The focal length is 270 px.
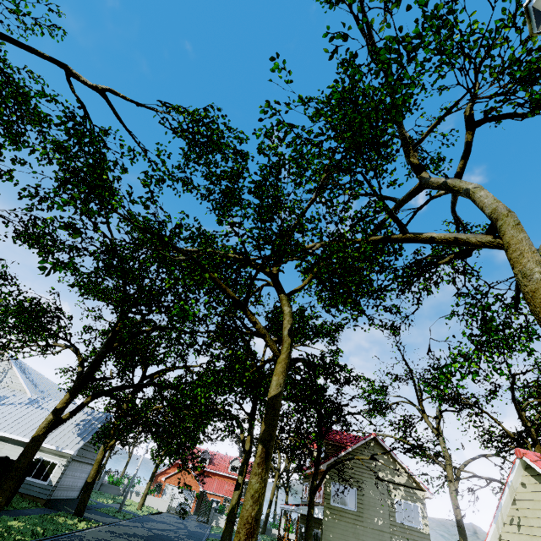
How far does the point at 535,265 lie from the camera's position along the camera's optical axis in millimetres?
8508

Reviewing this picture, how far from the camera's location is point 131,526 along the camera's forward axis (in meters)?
21.3

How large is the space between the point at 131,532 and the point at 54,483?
667cm

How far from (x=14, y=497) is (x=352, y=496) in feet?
76.4

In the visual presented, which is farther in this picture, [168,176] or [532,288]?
[168,176]

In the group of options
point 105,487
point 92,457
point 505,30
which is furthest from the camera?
point 105,487

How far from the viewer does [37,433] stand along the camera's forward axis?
12391mm

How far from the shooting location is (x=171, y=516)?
111 ft

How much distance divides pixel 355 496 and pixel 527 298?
68.6ft

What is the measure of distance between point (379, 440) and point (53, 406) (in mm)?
29374

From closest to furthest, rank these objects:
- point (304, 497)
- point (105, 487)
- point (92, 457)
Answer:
point (92, 457), point (304, 497), point (105, 487)

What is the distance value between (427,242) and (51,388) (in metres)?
41.9

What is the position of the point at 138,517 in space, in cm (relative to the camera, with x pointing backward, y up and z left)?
(-2648, -2421, 1295)

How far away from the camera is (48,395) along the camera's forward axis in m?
29.8

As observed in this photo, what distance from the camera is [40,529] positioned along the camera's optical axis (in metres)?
13.3

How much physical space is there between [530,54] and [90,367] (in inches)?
1015

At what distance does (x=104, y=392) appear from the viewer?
1404 centimetres

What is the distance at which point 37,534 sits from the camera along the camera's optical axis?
1298 cm

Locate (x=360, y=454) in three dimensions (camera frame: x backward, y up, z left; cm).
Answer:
(-2269, -1542, -755)

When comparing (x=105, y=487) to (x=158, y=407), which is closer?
(x=158, y=407)

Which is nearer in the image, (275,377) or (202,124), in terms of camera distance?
(275,377)

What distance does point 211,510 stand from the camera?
37.5m

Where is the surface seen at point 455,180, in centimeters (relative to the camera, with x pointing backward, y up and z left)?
(-1323, 440, -903)
